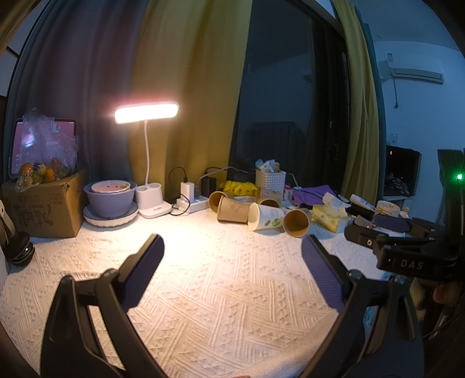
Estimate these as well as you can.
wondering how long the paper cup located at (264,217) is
Approximately 9.2 centimetres
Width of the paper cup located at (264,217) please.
Approximately 6.1 centimetres
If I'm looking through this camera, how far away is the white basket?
Approximately 67.1 centimetres
